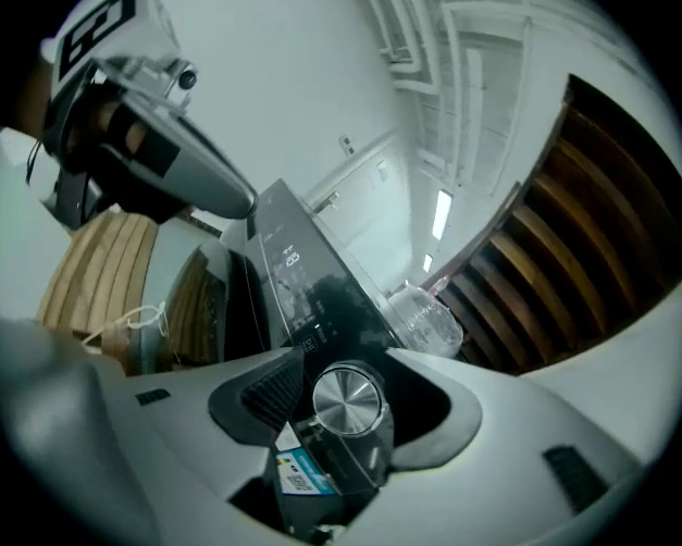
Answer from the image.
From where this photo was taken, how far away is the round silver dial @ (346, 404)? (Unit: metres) 0.109
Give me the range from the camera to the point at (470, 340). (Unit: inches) 57.8
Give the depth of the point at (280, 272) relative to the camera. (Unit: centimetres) 20.8
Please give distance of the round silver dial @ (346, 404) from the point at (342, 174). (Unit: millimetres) 1836
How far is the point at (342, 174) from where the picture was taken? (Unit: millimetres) 1556
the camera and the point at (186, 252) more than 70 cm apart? yes
